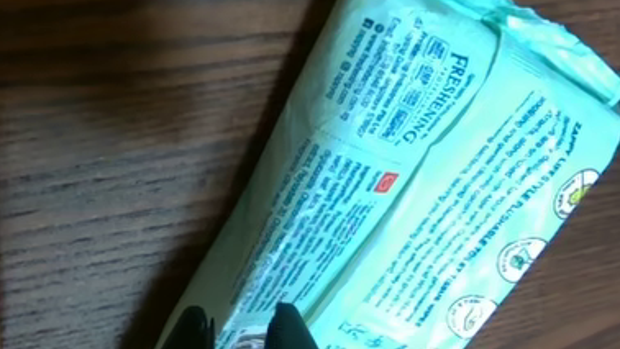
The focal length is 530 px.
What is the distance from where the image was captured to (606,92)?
12.4 centimetres

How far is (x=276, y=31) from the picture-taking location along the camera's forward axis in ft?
0.381

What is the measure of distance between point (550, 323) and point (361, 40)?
0.138 metres

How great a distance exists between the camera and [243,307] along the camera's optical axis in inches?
4.55

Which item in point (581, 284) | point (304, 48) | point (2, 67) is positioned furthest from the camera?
point (581, 284)

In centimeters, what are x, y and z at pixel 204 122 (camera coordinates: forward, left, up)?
(11.9, 2.4, 1.2)

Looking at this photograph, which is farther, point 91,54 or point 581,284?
point 581,284

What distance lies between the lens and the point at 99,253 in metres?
0.123

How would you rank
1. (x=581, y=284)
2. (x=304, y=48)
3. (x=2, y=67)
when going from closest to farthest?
(x=2, y=67)
(x=304, y=48)
(x=581, y=284)

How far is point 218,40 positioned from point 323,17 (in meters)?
0.024

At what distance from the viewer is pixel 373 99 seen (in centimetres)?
10.4

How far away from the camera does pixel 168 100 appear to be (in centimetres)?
11.4

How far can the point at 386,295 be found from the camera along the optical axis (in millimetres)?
131

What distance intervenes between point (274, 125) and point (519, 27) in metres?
0.055

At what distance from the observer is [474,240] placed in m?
0.129

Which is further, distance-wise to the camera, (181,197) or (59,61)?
(181,197)

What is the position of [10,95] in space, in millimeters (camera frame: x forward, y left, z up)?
(101, 61, 16)

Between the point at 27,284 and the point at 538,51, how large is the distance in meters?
0.125

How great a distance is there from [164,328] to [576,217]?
0.127 metres

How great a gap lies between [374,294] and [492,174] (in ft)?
0.125

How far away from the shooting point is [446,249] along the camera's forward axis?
128 millimetres

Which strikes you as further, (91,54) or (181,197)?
(181,197)

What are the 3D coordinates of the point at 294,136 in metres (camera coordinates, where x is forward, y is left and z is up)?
(0.112, 0.004, 0.008)
